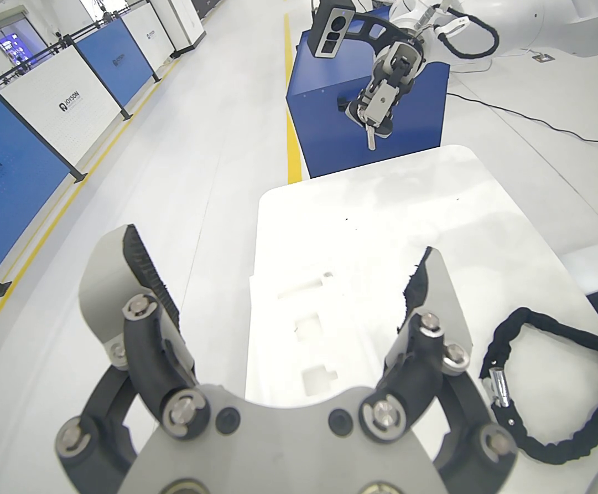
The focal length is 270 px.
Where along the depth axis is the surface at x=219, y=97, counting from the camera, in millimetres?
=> 3063mm
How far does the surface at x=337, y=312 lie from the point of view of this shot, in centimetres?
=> 49.4cm
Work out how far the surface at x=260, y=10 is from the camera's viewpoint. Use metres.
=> 5.177m
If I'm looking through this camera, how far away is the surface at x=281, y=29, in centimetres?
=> 405.1cm
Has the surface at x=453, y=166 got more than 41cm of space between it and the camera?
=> yes
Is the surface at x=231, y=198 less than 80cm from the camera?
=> no
